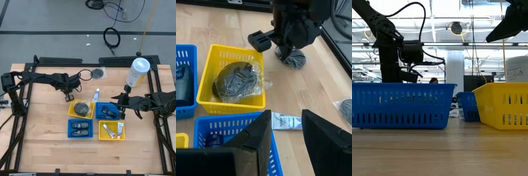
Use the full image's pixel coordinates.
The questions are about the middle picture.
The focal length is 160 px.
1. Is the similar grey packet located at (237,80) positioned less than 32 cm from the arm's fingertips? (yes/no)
yes
